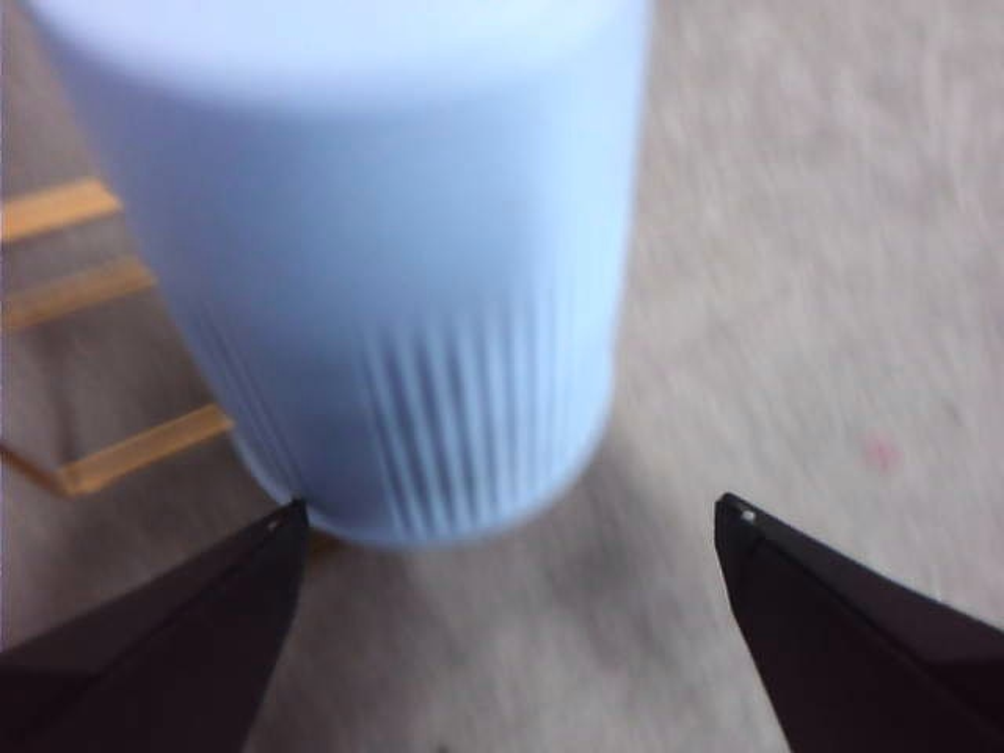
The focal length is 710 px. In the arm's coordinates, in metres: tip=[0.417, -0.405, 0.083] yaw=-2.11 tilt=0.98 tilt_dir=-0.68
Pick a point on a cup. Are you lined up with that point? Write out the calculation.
Cup: at (394, 267)
Where the gripper would land if lowered straight down: (462, 621)
Error right in the image ≈ -0.026 m
Error up in the image ≈ 0.011 m
Image right, in the arm's axes = (cos(yaw), sin(yaw)) = (cos(-2.11), sin(-2.11)) = (-0.513, -0.858)
Image up, in the arm's axes = (-sin(yaw), cos(yaw)) = (0.858, -0.513)
Move = error right × image right + error up × image up = -0.026 × (-0.513, -0.858) + 0.011 × (0.858, -0.513) = (0.023, 0.017) m
New position = tip + move = (0.417, -0.405) + (0.023, 0.017) = (0.440, -0.388) m
Distance to move = √(0.023² + 0.017²) = 0.029 m
Lined up (within 0.02 m)? 0.029 ≥ 0.02, so no
